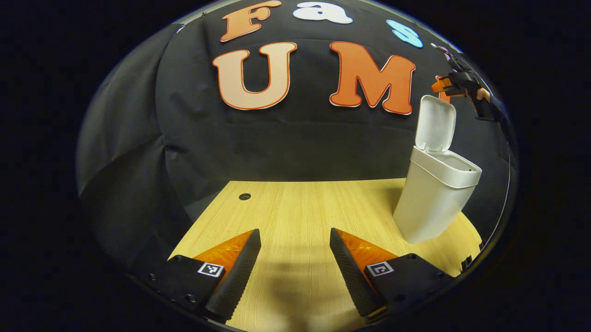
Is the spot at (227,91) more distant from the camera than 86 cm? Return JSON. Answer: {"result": false}
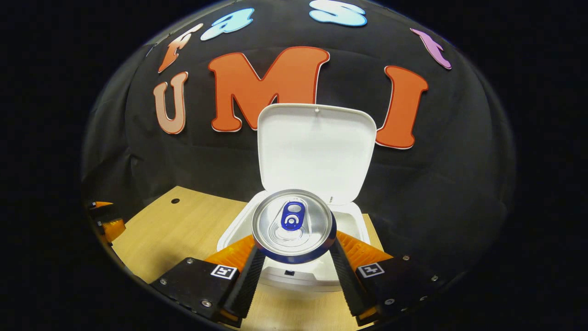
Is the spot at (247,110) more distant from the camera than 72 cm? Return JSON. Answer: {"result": false}
